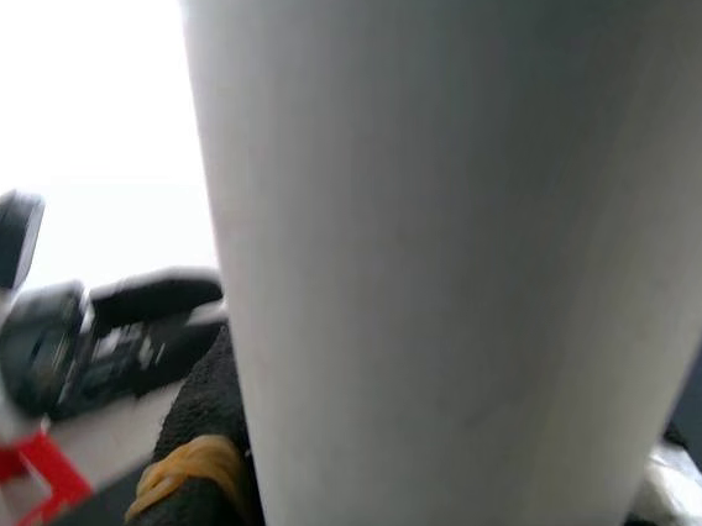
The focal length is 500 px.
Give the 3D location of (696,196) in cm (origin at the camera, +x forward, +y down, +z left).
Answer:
(4.3, -0.6, -3.0)

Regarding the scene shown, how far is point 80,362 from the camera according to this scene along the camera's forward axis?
0.214m

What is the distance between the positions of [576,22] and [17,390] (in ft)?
0.796

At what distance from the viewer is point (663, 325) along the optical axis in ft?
0.161

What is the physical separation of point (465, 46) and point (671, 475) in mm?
63

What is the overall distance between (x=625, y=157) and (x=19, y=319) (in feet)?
0.776

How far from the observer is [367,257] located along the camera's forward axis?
0.046 metres

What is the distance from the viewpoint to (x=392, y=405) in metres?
0.052

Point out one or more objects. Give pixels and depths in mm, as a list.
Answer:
- leg (446,242): 43 mm

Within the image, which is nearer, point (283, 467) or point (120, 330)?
point (283, 467)

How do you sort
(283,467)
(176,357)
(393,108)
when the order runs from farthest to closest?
(176,357)
(283,467)
(393,108)

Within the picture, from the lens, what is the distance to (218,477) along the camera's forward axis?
2.48 inches

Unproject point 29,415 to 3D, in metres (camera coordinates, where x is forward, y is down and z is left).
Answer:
(0.213, 0.064, 0.135)

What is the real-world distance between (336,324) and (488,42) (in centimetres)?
2.8

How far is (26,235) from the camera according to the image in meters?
0.204

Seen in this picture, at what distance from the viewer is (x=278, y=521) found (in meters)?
0.066

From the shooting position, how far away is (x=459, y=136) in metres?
0.040

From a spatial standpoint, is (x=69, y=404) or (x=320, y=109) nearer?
(x=320, y=109)
